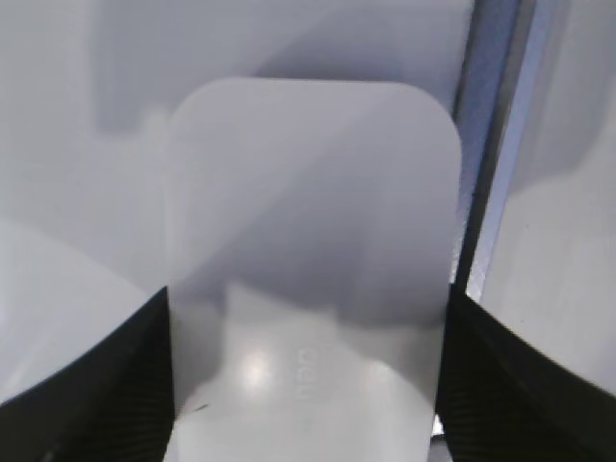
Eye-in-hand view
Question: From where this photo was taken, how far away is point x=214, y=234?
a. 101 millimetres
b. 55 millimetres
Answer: a

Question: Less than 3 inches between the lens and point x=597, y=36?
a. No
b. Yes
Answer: a

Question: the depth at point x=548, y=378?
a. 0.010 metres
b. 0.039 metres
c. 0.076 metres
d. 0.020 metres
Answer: c

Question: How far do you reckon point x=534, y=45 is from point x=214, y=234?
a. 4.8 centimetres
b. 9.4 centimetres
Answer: b

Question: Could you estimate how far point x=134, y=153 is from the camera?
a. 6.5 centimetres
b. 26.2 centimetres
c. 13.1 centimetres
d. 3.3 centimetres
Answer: c

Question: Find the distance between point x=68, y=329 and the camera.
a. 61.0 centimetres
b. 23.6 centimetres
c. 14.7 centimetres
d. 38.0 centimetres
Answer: c

